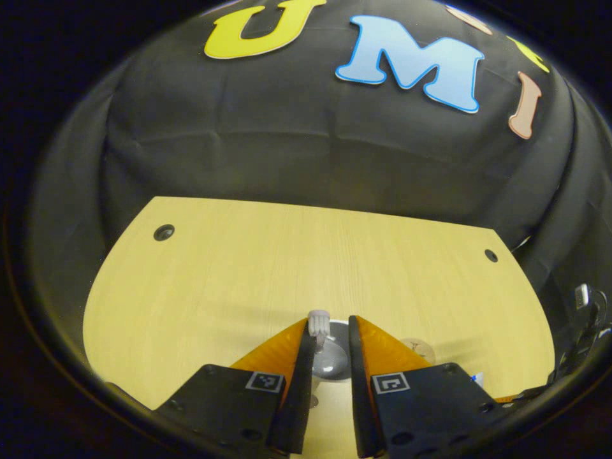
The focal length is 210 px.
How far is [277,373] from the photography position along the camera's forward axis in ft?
0.236

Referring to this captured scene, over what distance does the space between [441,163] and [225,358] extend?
2.166 ft

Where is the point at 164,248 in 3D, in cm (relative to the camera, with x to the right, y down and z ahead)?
(-32.3, 4.6, 38.1)

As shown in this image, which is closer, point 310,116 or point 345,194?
point 310,116

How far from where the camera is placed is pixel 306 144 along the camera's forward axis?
1.448 ft

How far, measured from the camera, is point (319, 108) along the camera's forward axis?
14.96 inches

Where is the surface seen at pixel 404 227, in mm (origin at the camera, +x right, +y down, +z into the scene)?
(260, -6, 495)

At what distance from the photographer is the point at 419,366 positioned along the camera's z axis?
64mm

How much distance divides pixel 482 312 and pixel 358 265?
12.49 inches

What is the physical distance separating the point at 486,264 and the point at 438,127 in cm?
44.0

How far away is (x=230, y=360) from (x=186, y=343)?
0.079 metres

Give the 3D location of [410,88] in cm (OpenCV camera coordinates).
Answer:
(22.2, -37.4, 31.2)

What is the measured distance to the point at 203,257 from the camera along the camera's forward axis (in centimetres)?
37.7

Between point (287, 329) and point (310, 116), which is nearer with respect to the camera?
point (287, 329)

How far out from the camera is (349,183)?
49.8cm

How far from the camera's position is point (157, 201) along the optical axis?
1.737 feet

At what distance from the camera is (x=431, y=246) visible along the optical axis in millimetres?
443

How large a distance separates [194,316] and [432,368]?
338 mm

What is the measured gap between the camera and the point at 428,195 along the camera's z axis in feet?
1.620

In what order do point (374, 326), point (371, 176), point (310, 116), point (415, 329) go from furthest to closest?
1. point (371, 176)
2. point (310, 116)
3. point (415, 329)
4. point (374, 326)

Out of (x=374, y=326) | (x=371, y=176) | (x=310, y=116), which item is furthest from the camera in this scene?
(x=371, y=176)

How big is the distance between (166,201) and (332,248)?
526 mm

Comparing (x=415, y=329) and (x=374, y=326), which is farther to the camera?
(x=415, y=329)
